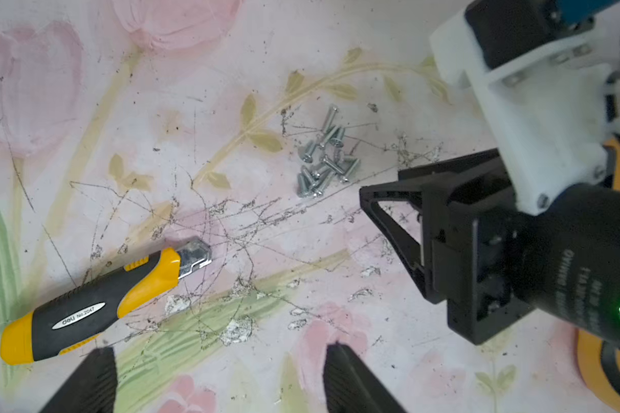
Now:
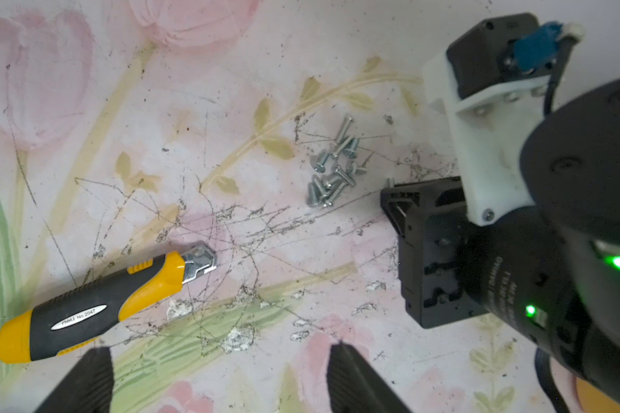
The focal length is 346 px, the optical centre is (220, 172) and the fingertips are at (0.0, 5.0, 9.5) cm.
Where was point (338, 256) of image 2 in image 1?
[331, 244]
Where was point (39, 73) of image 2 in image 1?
[32, 83]
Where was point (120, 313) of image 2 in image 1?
[119, 310]
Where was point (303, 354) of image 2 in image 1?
[301, 343]
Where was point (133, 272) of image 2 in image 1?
[129, 270]
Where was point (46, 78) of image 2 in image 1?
[39, 87]
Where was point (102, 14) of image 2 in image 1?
[89, 23]
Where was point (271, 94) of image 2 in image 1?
[257, 89]
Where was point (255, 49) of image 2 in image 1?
[238, 48]
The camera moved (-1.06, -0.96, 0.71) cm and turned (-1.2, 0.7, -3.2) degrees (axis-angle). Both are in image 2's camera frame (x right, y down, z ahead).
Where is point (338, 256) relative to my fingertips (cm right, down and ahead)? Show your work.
In image 1: (331, 244)
Lens distortion: small
With the camera's turn undone = (331, 244) rotated by (1.2, -0.7, 3.2) degrees = (322, 242)
Parallax in x = 322 − 338 = -16 px
Pixels from centre = 322 − 220 = 102 px
Depth = (focal length × move right − pixels from centre × move ahead) / parallax = (346 × (-1.06) − 102 × 0.71) / (-16) = (-366.76 − 72.42) / (-16) = -439.18 / (-16) = 27.4 cm
Right of the camera ≈ 9.3 cm
Down from the camera ≈ 6.2 cm
From the fingertips = (right, down, depth) − fingertips = (9.3, 6.2, 27.4) − (0.0, 5.0, 9.5) = (9.3, 1.2, 17.9) cm
Would the fingertips close on that exact spot? no
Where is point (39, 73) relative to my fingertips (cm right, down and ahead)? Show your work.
In image 1: (32, 83)
Lens distortion: small
With the camera's turn undone = (32, 83) rotated by (1.2, -0.7, 3.2) degrees = (31, 64)
Parallax in y = 64 − 73 = -9 px, too small to triangulate
Estimated depth ≈ 26.0 cm
Right of the camera ≈ -13.6 cm
Down from the camera ≈ -7.0 cm
From the fingertips = (right, down, depth) − fingertips = (-13.6, -7.0, 26.0) − (0.0, 5.0, 9.5) = (-13.6, -12.0, 16.5) cm
Would the fingertips close on that exact spot? no
